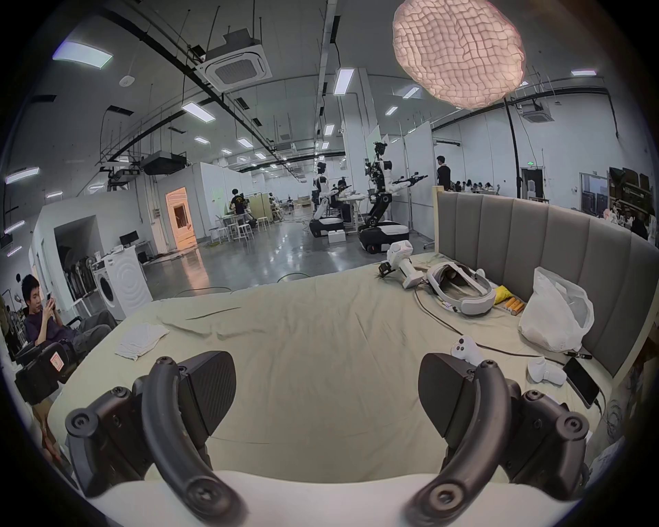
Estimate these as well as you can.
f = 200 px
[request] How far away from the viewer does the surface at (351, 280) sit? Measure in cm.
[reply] 89.3 cm.
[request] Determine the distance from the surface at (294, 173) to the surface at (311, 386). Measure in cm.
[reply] 704.8 cm.
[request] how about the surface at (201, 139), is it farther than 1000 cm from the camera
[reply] No.
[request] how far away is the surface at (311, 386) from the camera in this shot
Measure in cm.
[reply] 39.0 cm.
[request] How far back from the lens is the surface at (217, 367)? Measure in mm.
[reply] 78 mm.
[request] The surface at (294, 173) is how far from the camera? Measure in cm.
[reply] 639.3 cm.
